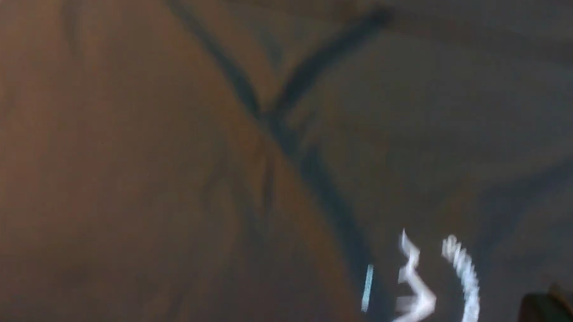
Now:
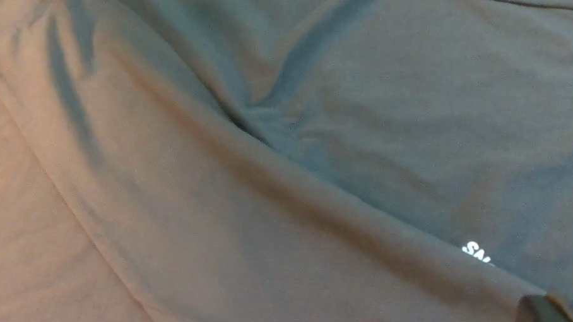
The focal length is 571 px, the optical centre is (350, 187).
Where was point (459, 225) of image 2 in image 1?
[442, 228]
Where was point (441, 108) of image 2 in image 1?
[430, 127]
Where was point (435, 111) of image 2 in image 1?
[425, 129]
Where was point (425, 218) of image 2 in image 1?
[411, 221]
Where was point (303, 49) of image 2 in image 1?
[309, 68]
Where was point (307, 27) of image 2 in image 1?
[314, 49]
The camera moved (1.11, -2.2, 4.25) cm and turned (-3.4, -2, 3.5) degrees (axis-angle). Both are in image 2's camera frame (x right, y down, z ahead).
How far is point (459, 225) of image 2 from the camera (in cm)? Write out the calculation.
In image 1: (442, 228)
Lens distortion: small
Without the rotation = (442, 228) rotated by (3.4, 2, -3.5) degrees = (464, 188)
Disparity in y = 188 − 225 = -37 px
Pixels from centre = 188 − 187 = 1 px
Depth = (focal length × move down − pixels from centre × move ahead) ÷ disparity = (571 × (-2.2) − 1 × 4.25) ÷ (-37) = (-1256.2 − 4.25) ÷ (-37) = -1260.45 ÷ (-37) = 34.1 cm
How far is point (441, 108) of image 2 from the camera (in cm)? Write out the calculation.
In image 1: (430, 127)
Lens distortion: small
Without the rotation = (430, 127) rotated by (3.4, 2, -3.5) degrees = (446, 87)
Disparity in y = 87 − 108 = -21 px
Pixels from centre = 87 − 187 = -100 px
Depth = (focal length × move down − pixels from centre × move ahead) ÷ disparity = (571 × (-2.2) − (-100) × 4.25) ÷ (-21) = (-1256.2 − (-425)) ÷ (-21) = -831.2 ÷ (-21) = 39.6 cm
